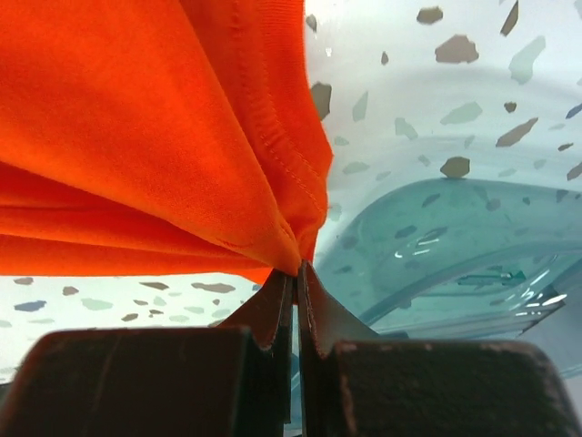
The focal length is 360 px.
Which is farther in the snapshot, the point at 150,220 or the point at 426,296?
the point at 426,296

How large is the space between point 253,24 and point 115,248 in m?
0.12

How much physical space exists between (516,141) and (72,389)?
226 mm

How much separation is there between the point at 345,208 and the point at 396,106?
2.72 inches

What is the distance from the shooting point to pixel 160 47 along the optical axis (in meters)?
0.12

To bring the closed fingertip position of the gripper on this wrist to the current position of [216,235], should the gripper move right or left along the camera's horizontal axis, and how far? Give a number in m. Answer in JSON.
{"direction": "left", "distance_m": 0.033}

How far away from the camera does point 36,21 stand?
111 millimetres

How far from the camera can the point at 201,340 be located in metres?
0.03

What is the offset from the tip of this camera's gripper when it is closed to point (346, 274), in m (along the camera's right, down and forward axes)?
(0.039, 0.021, 0.126)

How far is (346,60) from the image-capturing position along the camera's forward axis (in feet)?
0.46

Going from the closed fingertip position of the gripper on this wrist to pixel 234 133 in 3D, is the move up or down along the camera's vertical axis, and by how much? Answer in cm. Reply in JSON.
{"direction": "up", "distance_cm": 5.5}

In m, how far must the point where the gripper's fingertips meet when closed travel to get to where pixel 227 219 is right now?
0.03

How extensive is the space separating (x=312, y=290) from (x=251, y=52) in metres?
0.09

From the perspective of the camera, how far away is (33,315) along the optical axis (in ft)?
0.77

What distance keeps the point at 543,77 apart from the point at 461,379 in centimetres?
18.9

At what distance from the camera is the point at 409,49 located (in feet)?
0.47

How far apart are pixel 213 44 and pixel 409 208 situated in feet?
0.49

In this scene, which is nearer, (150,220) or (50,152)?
(50,152)

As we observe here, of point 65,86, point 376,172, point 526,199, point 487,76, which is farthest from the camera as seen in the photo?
point 526,199

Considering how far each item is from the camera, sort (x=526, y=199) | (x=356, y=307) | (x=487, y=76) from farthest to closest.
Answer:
(x=356, y=307) → (x=526, y=199) → (x=487, y=76)

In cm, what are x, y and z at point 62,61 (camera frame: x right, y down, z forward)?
(-8.0, -5.5, 12.0)

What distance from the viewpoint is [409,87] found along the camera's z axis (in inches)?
6.16

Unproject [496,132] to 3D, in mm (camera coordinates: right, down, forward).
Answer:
(106, -49, 189)

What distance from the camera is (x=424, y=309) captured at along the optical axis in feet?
1.18

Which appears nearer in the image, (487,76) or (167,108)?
(167,108)

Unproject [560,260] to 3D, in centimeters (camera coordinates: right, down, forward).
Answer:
(24.9, 3.5, 33.6)

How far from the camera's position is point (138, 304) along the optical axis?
249 millimetres
